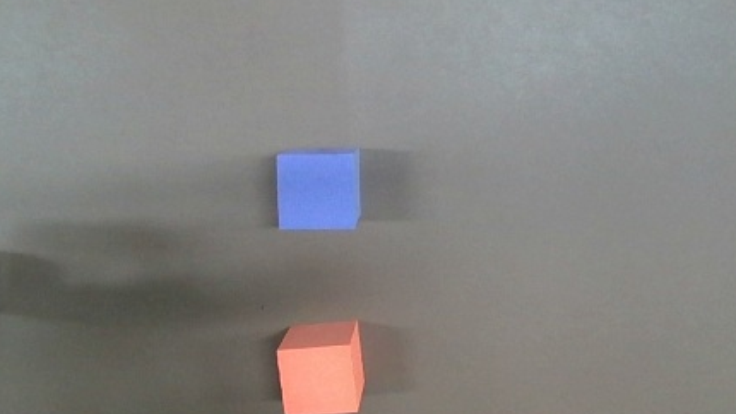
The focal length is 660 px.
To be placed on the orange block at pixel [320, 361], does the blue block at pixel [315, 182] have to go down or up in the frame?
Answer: down
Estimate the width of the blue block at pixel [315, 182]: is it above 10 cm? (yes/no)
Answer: no
